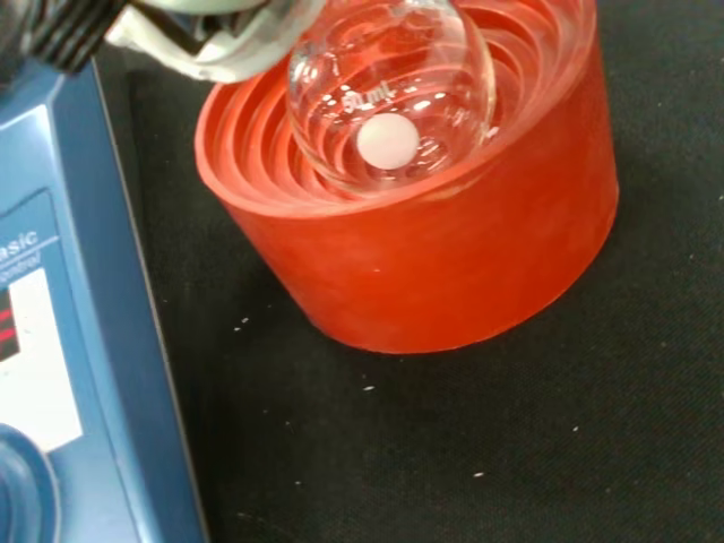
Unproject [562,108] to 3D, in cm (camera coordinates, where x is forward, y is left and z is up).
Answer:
(13.0, -3.7, 3.1)

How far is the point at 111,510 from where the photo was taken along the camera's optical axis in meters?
0.125

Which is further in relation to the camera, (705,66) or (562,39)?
(705,66)

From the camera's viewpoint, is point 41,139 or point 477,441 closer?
point 477,441

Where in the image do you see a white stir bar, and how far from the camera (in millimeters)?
(387, 140), 146 millimeters

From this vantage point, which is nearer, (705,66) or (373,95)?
(373,95)

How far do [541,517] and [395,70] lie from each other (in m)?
0.094

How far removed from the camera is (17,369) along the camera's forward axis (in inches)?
5.51

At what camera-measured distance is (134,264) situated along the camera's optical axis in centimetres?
16.8

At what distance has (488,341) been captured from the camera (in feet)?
0.521

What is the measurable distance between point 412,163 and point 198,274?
0.091 meters

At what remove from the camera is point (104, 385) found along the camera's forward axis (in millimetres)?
134

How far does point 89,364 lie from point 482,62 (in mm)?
102

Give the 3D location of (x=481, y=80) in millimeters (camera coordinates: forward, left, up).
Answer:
(148, -25, 41)

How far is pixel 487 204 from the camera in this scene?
13.1cm

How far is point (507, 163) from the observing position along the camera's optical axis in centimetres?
12.7

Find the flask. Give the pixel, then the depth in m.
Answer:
[390,85], 0.147 m

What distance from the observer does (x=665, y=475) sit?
12.8cm

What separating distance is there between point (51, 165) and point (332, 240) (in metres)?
0.072
